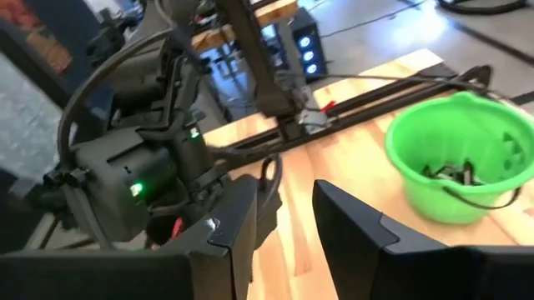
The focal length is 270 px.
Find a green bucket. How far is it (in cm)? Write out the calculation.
Pixel: (459, 128)
Edge pixels: (440, 98), (491, 208)
Span in pixels = √((491 - 440)² + (208 - 98)²) = 121 px
Physical span ≈ 16.5 cm
Distance = focal length × physical span / span in pixels = 270 × 16.5 / 121 = 36.8 cm
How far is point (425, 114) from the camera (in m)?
0.408
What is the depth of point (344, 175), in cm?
52.9
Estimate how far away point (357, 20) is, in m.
2.906
